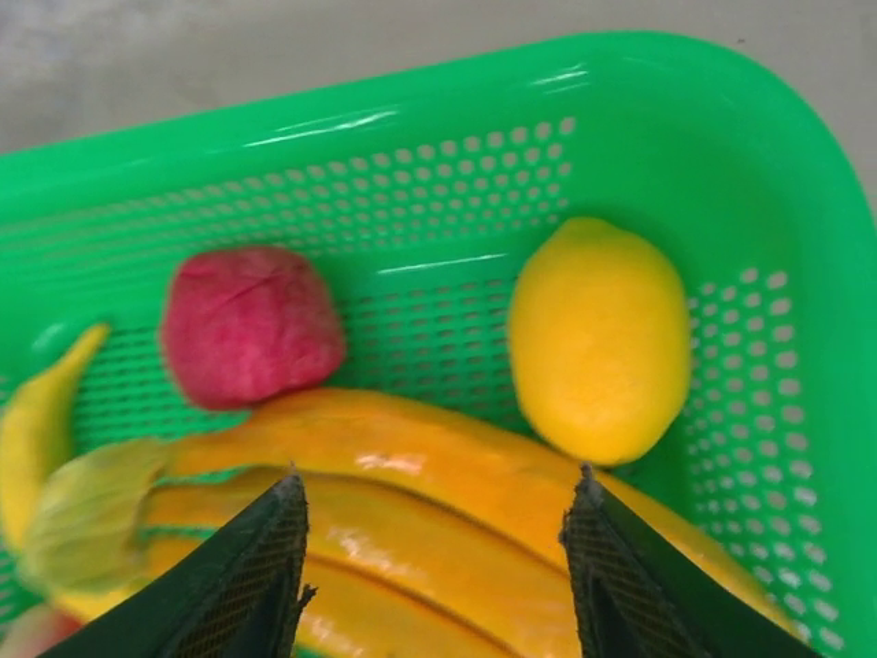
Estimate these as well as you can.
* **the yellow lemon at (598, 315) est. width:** 59 millimetres
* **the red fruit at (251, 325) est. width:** 65 millimetres
